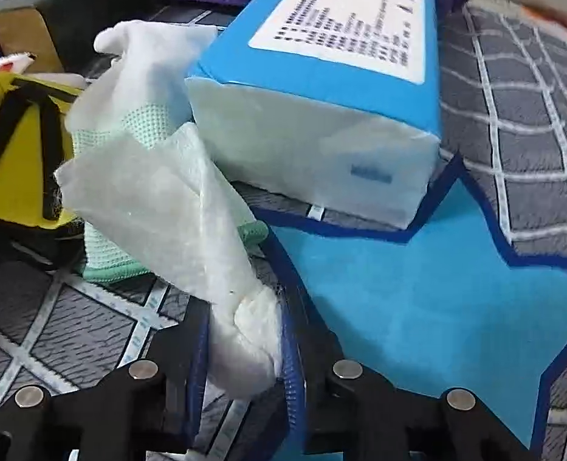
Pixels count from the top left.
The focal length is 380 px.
> is the point at (65, 266) behind the point at (443, 362) depth-wise
A) Yes
B) No
A)
